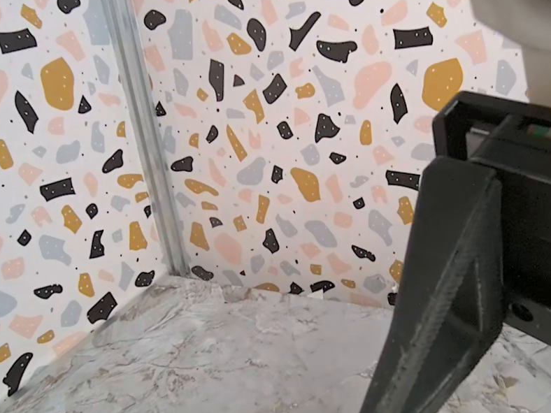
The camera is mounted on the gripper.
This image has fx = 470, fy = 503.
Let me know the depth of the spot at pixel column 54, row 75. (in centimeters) 71.8 cm.
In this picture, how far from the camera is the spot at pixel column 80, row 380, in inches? 25.3 in.
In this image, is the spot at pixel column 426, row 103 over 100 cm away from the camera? No.
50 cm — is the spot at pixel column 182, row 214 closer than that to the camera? No.
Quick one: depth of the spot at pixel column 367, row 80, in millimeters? 672 mm.
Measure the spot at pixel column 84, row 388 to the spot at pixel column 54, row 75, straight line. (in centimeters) 40.2 cm.
